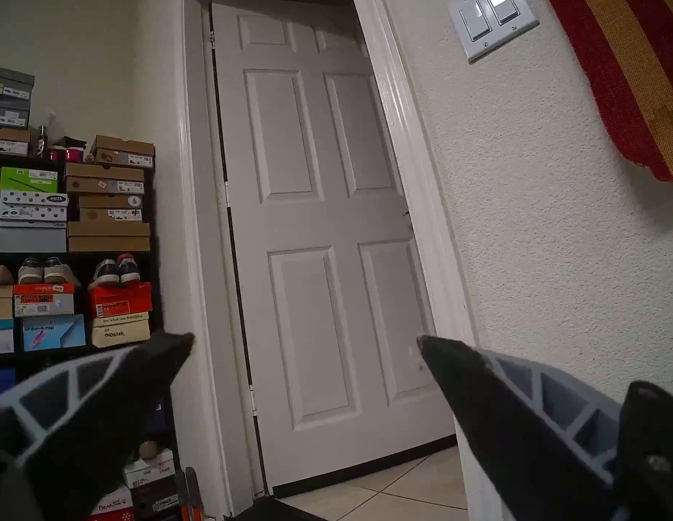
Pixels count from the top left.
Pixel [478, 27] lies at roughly 0.50 meters from the camera.
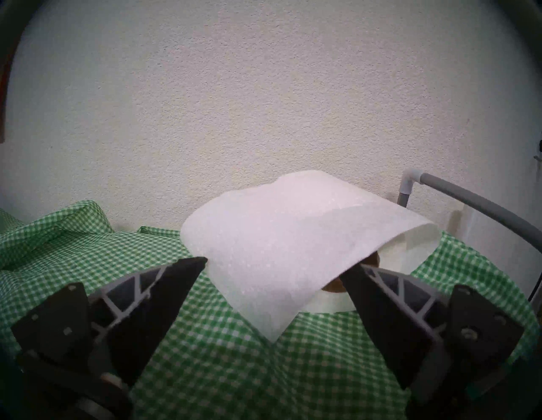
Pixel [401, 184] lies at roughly 0.25 meters from the camera.
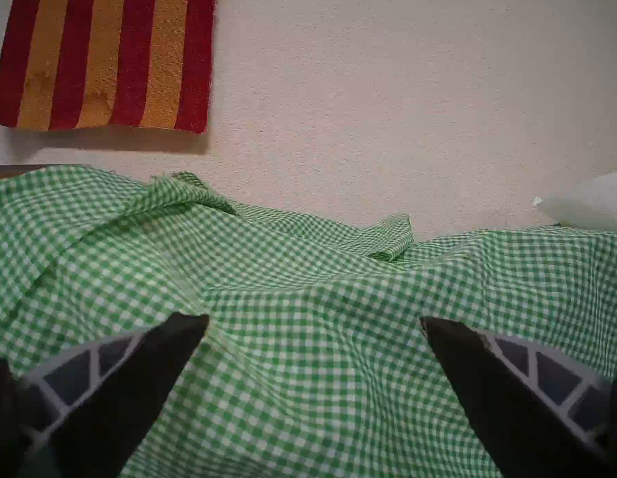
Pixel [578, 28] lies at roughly 0.53 meters from the camera.
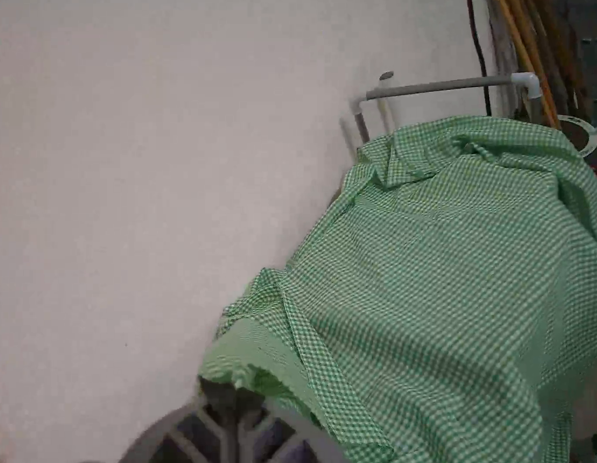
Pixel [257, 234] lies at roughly 0.60 meters from the camera.
